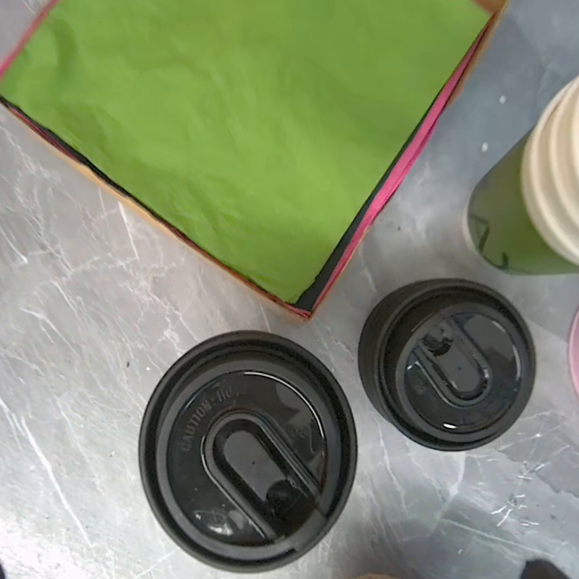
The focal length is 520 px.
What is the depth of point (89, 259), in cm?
32.5
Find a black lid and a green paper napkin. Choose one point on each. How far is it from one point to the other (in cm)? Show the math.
Black lid: at (246, 452), depth: about 19.7 cm
Green paper napkin: at (242, 63), depth: about 28.6 cm
Gap in the image plane: about 17.6 cm
Depth gap = 28.6 - 19.7 = 8.9 cm
Distance = sqrt(gap in the image plane^2 + depth gap^2) = sqrt(17.6^2 + 8.9^2) = 19.7 cm
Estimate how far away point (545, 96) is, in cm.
33.8
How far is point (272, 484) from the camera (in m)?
0.197
